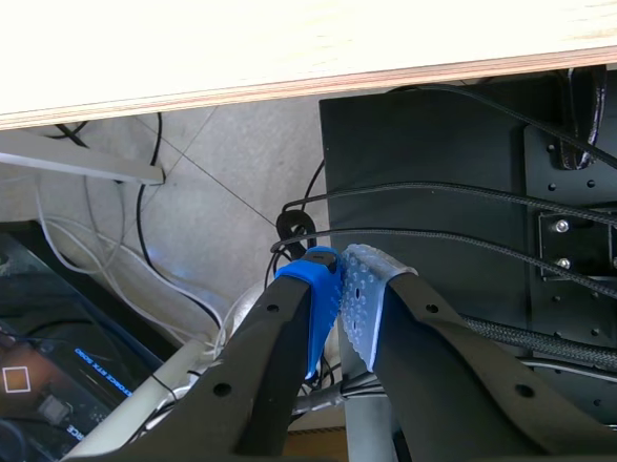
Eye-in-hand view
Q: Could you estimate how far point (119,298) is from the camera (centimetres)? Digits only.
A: 84.1
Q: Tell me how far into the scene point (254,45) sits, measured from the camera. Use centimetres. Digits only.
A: 11.4
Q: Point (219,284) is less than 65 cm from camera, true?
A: Nope
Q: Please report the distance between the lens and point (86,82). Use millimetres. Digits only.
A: 117
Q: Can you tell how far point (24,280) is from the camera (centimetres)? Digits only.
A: 76.1
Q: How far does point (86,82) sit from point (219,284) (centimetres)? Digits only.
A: 76.8
